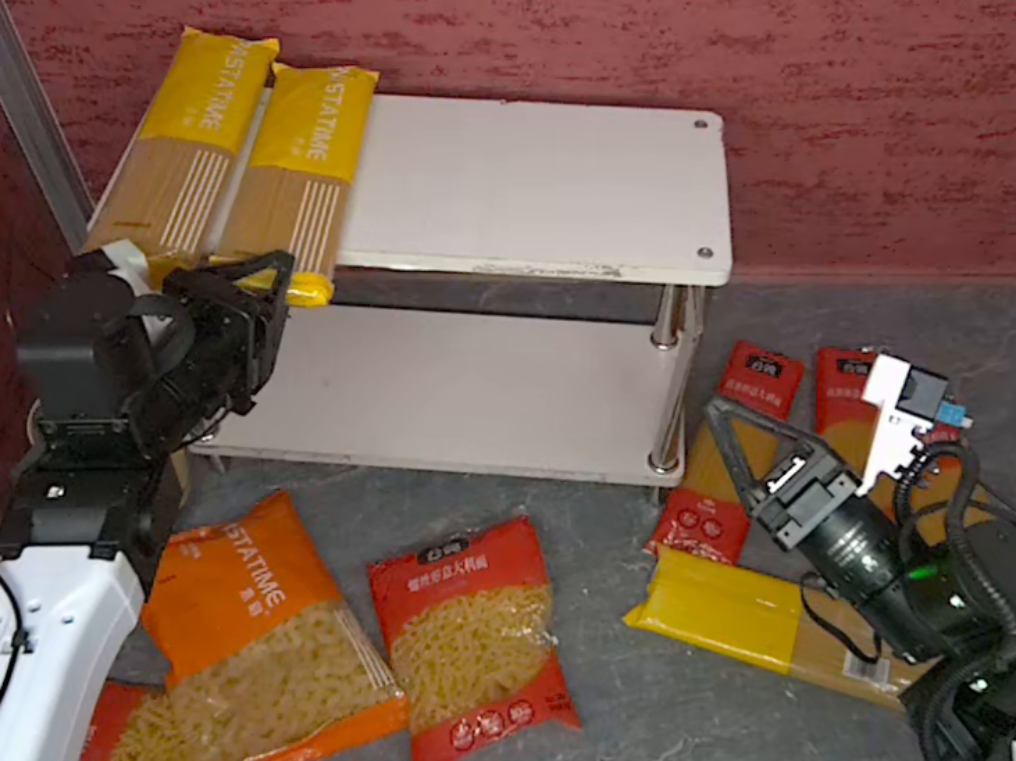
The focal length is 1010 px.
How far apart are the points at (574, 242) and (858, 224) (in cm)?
55.4
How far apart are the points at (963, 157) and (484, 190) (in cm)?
60.7
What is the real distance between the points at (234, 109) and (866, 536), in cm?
61.4
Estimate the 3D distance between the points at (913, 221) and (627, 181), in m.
0.53
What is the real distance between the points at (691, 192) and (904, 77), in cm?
37.5
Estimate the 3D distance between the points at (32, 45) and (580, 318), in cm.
64.3
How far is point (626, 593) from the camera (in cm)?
97.1
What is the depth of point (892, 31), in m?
1.00
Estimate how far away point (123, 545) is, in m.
0.53
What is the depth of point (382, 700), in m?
0.88
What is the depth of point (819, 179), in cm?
114.8
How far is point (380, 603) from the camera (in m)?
0.94
